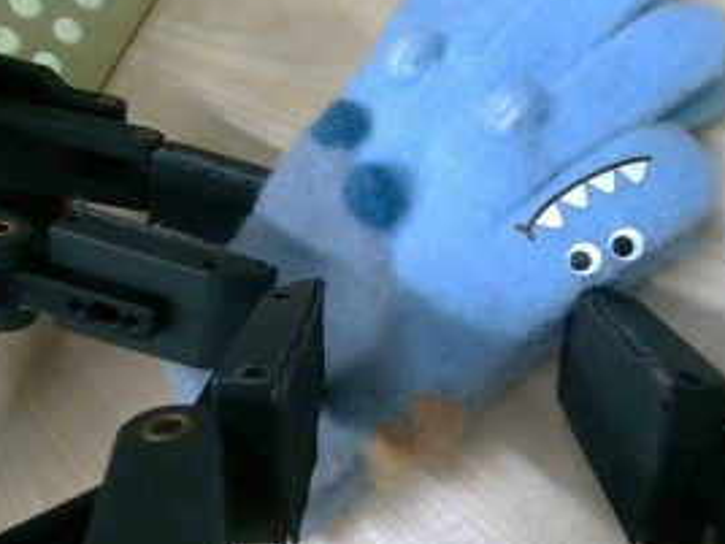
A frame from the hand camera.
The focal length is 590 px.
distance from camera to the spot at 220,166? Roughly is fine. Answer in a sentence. Relative to the camera, the spot at 220,166 sits at a depth of 5in.
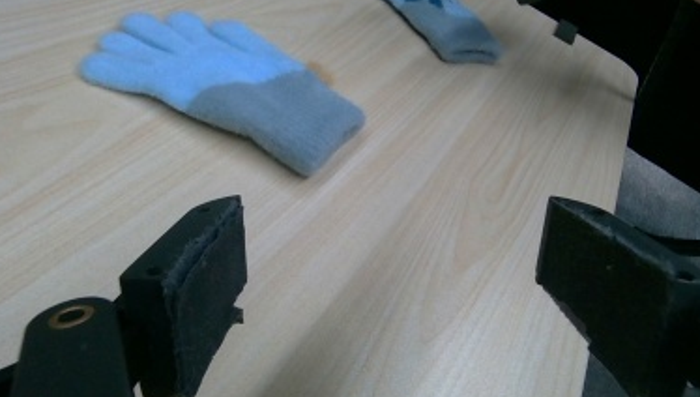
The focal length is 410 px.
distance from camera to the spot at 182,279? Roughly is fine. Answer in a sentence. Relative to the camera, the spot at 182,279 sits at a depth of 3in.
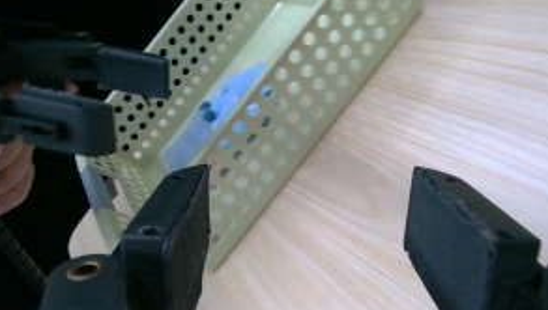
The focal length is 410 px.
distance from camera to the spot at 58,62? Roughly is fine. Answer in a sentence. Relative to the camera, the spot at 58,62 sits at a depth of 9in.
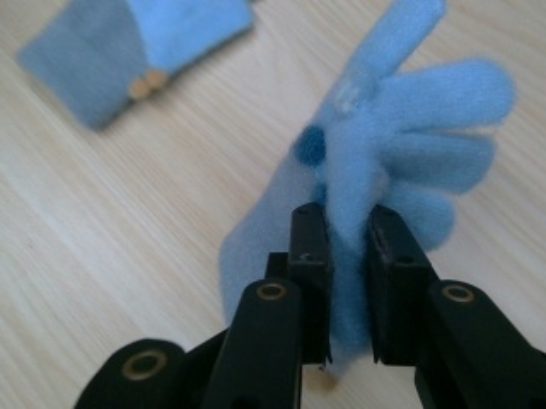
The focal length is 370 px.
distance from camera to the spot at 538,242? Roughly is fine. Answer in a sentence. Relative to the camera, the spot at 538,242 sits at a depth of 7in.
